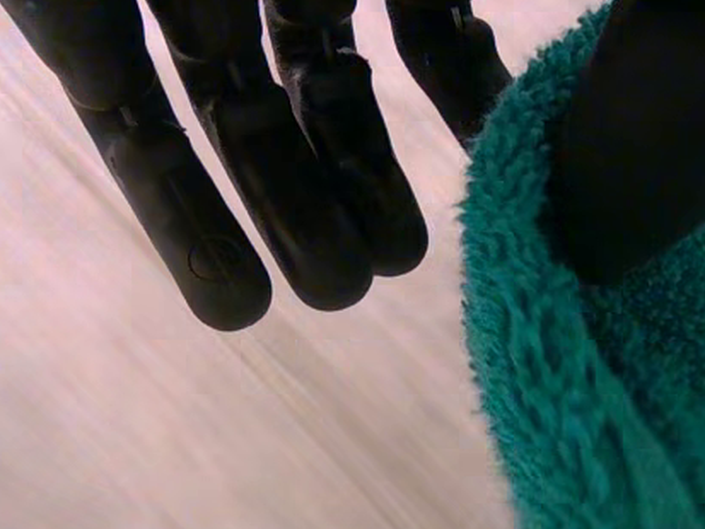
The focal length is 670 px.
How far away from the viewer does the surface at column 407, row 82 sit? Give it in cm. 74.9 centimeters.
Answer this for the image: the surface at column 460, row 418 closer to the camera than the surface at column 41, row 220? Yes.
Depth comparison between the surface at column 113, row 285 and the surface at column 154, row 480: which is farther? The surface at column 113, row 285.
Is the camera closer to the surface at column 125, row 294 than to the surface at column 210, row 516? No.
